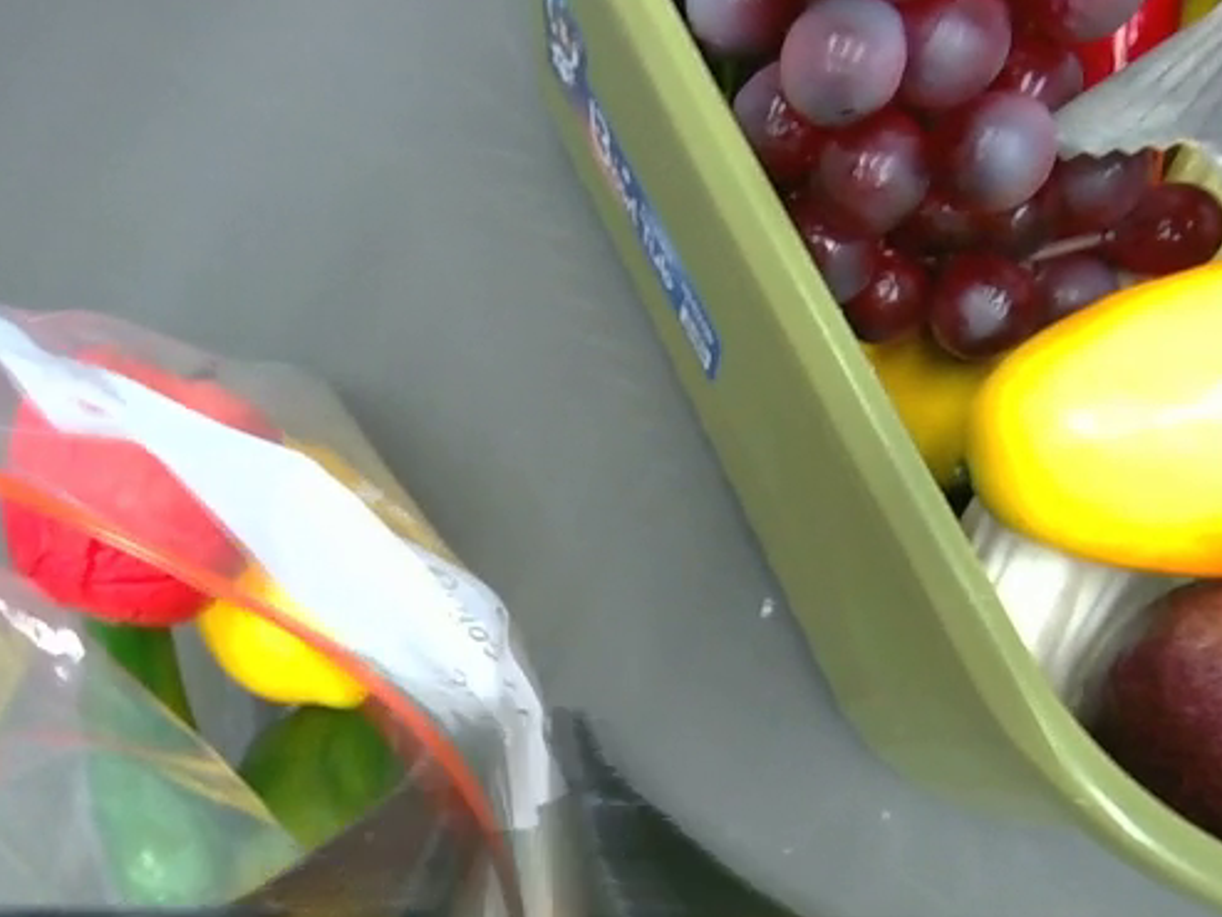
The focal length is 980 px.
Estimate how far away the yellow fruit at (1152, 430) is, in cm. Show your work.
Real size: about 5.0 cm
Edge pixels: (1152, 283), (1152, 571)
Size in the image = 571 - 283 = 288 px
Depth = focal length * real size / size in the image = 980 * 5.0 / 288 = 17.0 cm
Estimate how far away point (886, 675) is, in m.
0.23
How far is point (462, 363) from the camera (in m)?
0.35
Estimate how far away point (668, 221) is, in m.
0.25
